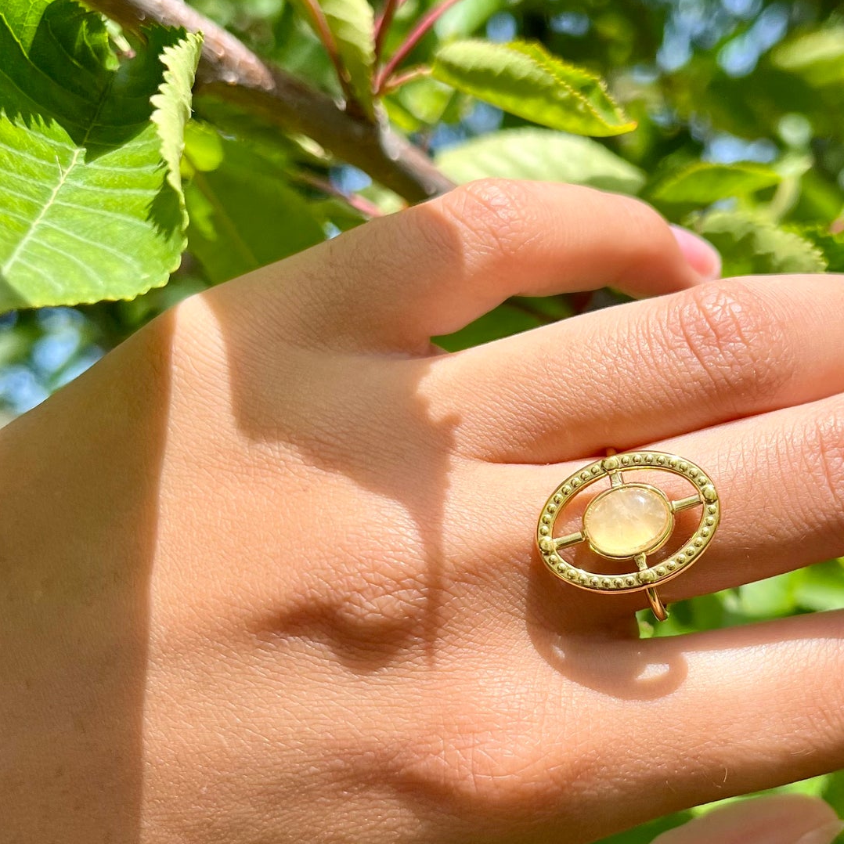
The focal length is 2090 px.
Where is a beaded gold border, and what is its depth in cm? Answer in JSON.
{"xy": [651, 568], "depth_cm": 26.3}
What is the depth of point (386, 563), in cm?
25.8
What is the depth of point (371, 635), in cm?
26.1
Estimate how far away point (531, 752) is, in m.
0.261
